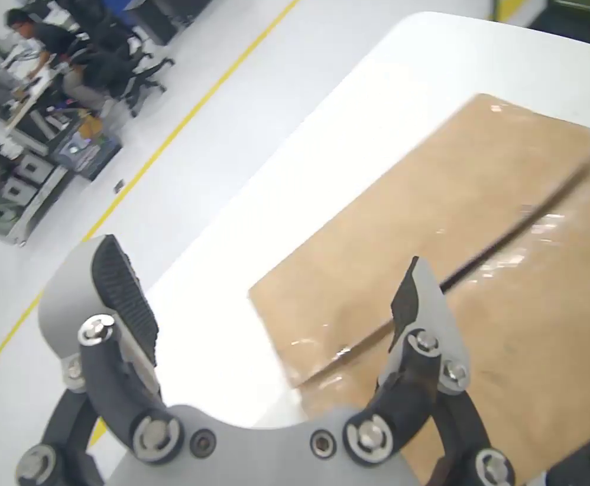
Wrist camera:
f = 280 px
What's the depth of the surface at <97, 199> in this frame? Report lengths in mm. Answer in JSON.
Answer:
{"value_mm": 2183}
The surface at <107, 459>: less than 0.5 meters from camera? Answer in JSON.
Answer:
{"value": false}
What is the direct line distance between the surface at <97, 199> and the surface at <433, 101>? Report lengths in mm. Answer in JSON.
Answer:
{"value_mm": 2536}
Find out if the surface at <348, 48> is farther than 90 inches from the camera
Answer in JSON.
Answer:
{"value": false}
